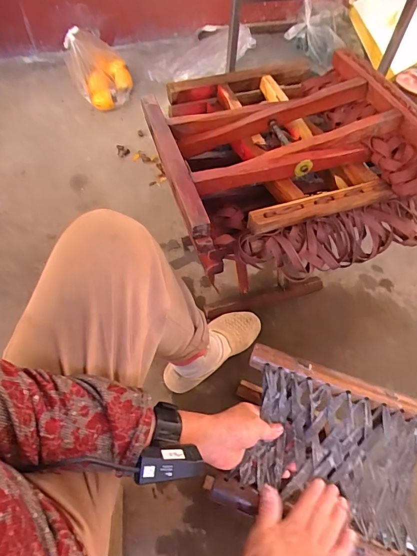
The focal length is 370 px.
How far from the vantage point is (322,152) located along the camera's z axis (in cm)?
55.0

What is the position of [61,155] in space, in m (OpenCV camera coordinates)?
(-0.441, -0.369, 1.126)

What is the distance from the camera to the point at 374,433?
0.515 meters

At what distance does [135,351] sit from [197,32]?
4.944 ft

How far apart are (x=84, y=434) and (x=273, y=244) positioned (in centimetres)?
33.2

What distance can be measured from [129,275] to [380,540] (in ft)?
1.436

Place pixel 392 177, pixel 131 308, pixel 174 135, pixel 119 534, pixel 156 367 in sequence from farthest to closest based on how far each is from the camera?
1. pixel 156 367
2. pixel 119 534
3. pixel 174 135
4. pixel 392 177
5. pixel 131 308

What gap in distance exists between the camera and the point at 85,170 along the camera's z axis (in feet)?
3.757

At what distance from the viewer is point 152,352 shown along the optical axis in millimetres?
478

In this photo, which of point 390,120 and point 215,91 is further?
point 215,91

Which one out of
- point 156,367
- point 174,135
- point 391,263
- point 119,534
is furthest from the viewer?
point 391,263

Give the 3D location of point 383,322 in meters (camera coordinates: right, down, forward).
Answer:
(0.422, 0.108, 0.902)

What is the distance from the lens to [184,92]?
2.298 feet

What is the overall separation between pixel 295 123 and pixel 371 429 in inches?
19.59

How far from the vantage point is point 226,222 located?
59.3cm

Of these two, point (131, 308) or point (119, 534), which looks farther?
point (119, 534)

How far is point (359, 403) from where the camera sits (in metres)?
0.529

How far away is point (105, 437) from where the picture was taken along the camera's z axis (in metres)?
0.392

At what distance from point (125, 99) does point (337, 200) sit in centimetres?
101.9

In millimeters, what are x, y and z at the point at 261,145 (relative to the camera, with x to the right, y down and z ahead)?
(89, -222, 628)

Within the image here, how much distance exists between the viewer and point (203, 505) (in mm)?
693

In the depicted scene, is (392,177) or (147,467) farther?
(392,177)

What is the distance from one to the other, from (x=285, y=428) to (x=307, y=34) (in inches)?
55.67
